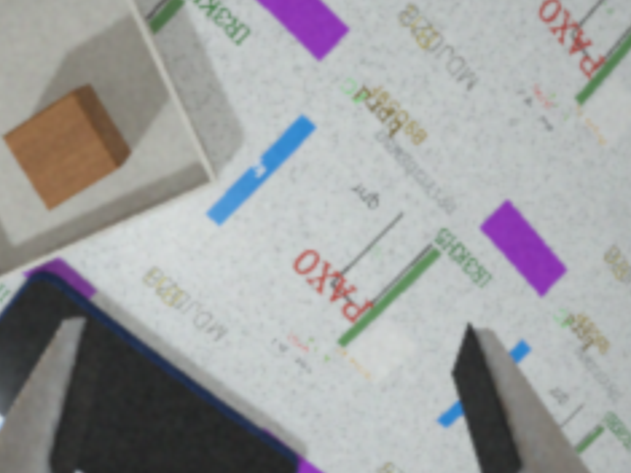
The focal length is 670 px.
**Question:** Now find how far the block located at (68,146) is from the phone located at (138,417).
**Answer:** 134 millimeters

**Question:** How far back from the lens is the phone located at (138,417)?
**Answer:** 294 millimeters

**Question:** Relative to the camera, is point (417,243) nearer than the tray located at (17,76)? (Y/N)
**Answer:** N

**Question:** For this image, determine the depth of point (55,149).
**Answer:** 227 millimeters

**Question:** Less than 200 millimeters from the camera: is that where point (68,229) is? (Y/N)
**Answer:** N

**Question:** what depth is point (610,22) at
**Answer:** 279 millimeters

